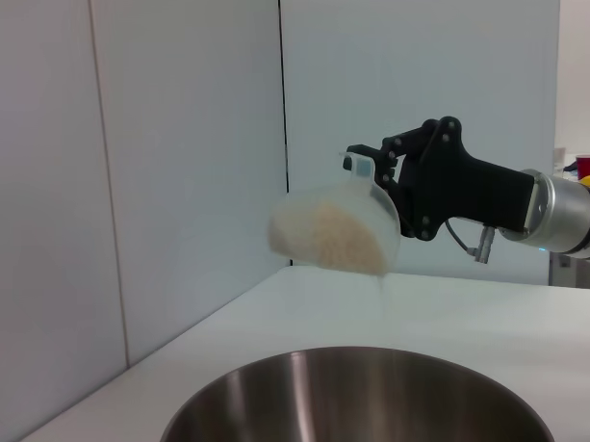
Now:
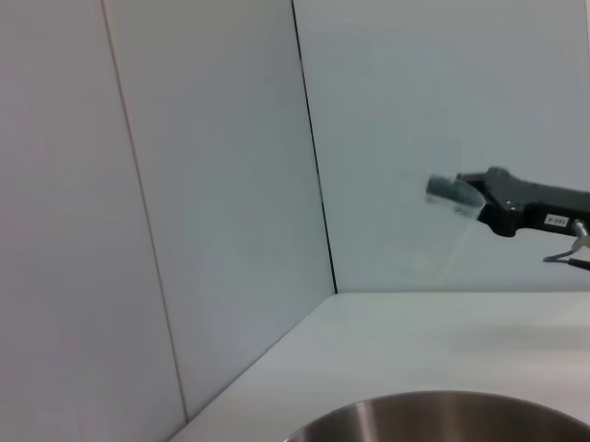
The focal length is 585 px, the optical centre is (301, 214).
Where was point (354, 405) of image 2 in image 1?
[288, 354]
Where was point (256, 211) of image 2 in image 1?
[218, 174]
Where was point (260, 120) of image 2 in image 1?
[231, 85]
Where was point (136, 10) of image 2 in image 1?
out of view
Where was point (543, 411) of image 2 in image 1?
[460, 371]
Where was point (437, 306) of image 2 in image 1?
[385, 285]
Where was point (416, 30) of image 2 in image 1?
[394, 14]
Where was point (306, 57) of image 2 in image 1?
[285, 29]
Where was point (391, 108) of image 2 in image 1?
[362, 89]
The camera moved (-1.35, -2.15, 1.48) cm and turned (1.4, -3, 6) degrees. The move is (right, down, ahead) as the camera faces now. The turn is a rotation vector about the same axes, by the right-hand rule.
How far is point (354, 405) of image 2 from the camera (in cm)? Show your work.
In image 1: (288, 354)
Lens distortion: small
Without the rotation = (288, 354) rotated by (-1.4, 3, -6) degrees = (334, 368)
Shift in y = 368 - 405 = -37 px
Pixels from centre = 368 - 214 = 154 px
Depth = (focal length × move down - pixels from centre × move ahead) / shift = (585 × (-2.15) - 154 × 1.48) / (-37) = (-1257.75 - 227.92) / (-37) = -1485.67 / (-37) = 40.2 cm
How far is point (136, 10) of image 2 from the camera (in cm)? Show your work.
In image 1: out of view, so can't triangulate
Depth by eye ≈ 57.7 cm
